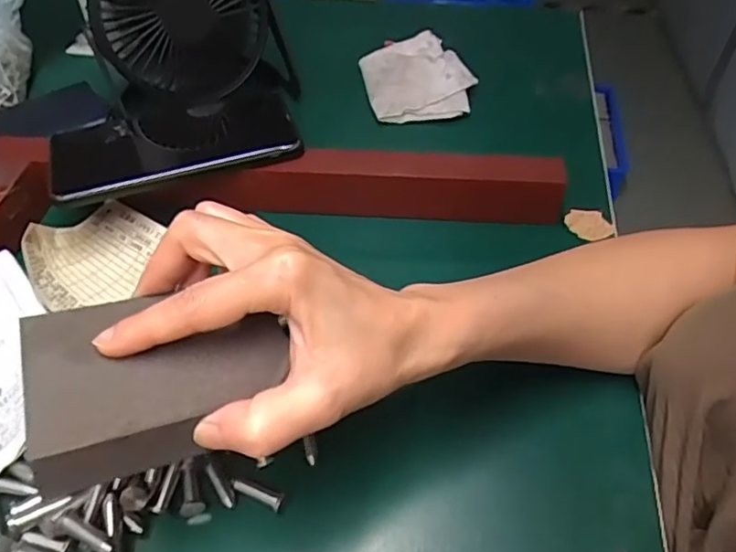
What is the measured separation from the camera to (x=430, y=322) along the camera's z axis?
0.831 ft

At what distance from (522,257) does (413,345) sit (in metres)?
0.173

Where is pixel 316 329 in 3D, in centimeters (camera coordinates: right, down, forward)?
(-1.9, 2.0, 22.4)

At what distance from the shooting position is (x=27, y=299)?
0.322 meters

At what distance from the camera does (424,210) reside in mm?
401

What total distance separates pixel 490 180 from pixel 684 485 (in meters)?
0.202

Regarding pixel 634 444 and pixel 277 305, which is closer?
pixel 277 305

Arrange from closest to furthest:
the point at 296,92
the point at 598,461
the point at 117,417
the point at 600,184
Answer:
1. the point at 117,417
2. the point at 598,461
3. the point at 296,92
4. the point at 600,184

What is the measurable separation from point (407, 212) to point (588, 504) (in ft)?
0.690

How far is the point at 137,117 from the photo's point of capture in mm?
460

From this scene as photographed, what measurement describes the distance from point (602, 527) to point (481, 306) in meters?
0.118

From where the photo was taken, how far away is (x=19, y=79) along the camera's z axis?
50.4 cm

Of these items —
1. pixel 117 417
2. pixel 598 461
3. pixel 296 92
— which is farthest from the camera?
pixel 296 92

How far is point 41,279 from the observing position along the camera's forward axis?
1.202ft

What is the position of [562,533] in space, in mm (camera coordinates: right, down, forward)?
(90, 118, 273)

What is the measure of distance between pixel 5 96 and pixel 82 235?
0.575ft

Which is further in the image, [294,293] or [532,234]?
[532,234]

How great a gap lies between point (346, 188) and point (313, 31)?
40.4 cm

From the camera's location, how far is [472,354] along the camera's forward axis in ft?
0.847

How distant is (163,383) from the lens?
0.222 meters

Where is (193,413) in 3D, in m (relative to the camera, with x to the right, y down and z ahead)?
(-0.063, 0.049, 0.213)

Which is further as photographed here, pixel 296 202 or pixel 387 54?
pixel 387 54

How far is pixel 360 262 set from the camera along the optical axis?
0.392 meters
